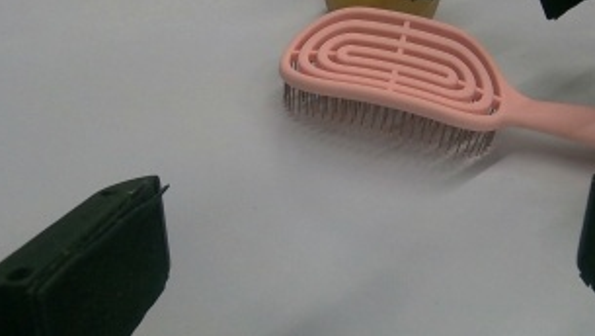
- camera range to the point at column 408, row 266: 16.4 cm
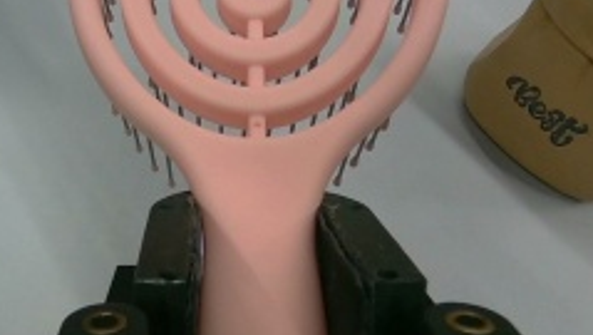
- camera range to the point at column 502, row 286: 21.1 cm
